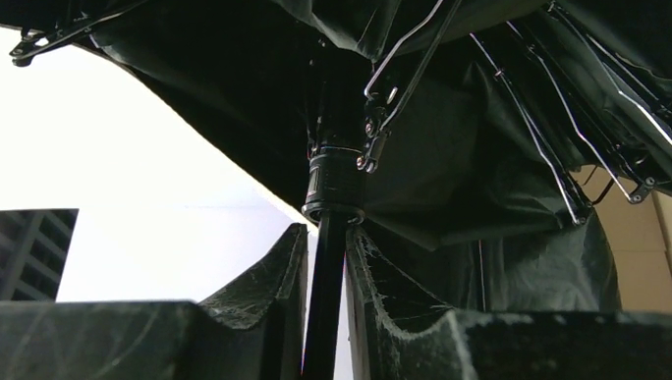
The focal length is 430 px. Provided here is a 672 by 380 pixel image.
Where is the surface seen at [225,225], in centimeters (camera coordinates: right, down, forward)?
(-24.0, 7.6, 92.3)

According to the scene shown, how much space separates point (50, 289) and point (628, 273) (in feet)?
9.79

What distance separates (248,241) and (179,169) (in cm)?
21.2

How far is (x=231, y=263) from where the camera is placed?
887 millimetres

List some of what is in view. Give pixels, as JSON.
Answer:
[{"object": "runner", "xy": [333, 180]}]

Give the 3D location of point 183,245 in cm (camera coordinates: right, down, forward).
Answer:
(-32.1, 11.7, 89.3)

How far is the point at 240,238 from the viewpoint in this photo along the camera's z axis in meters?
0.91

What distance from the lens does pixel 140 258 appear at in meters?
0.87

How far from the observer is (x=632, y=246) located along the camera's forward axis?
0.48 metres

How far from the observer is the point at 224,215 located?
3.059 ft

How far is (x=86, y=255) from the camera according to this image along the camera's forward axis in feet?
2.81

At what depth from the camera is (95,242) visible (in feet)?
2.86

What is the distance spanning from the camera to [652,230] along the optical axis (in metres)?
0.49
